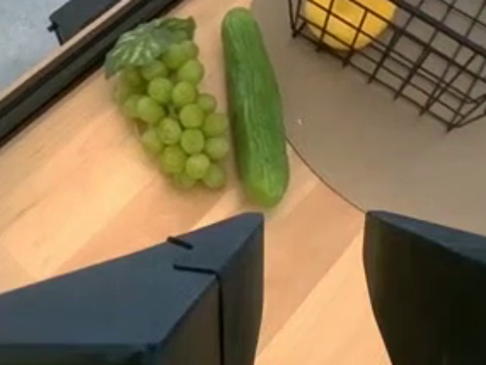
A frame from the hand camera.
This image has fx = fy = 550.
Which way, left or right, should the view swing so the shot moves off the cucumber and onto the yellow lemon?

Right.

In image terms, which way, right or left, should the gripper shift to go from the yellow lemon over to the cucumber?

Left.

